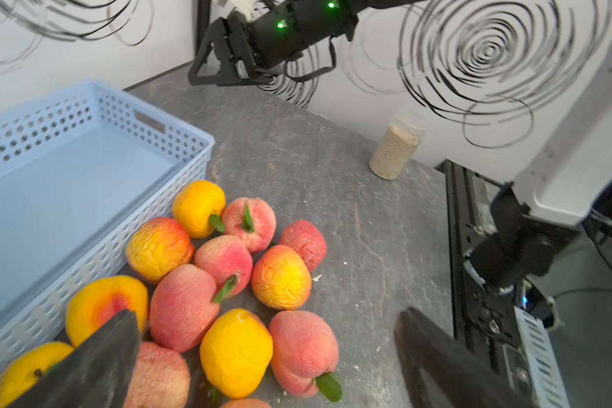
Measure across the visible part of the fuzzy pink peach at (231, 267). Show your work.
True span ≈ 6.5 cm
Edges: (208, 241), (247, 284)
Apparent span = √((247 - 208)² + (284 - 241)²) = 58 px
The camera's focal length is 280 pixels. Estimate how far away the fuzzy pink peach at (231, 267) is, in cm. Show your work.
Depth = focal length · true span / apparent span = 280 · 6.5 / 58 = 31.4 cm
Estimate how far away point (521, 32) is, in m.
0.520
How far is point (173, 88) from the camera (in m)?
0.665
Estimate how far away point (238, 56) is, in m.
0.322
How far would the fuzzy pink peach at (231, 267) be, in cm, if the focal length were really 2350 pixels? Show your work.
Depth = focal length · true span / apparent span = 2350 · 6.5 / 58 = 263.4 cm
